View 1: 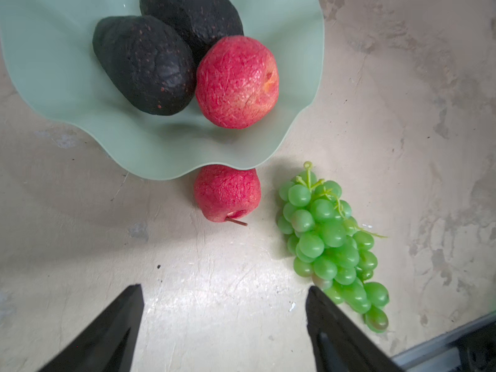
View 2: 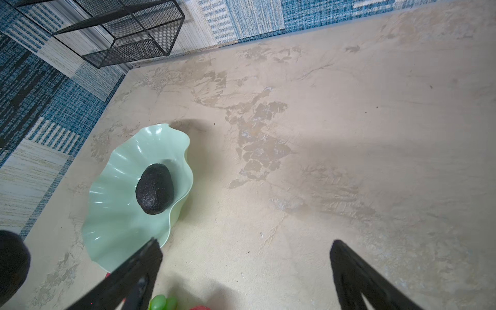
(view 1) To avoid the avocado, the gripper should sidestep right.
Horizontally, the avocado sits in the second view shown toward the left.
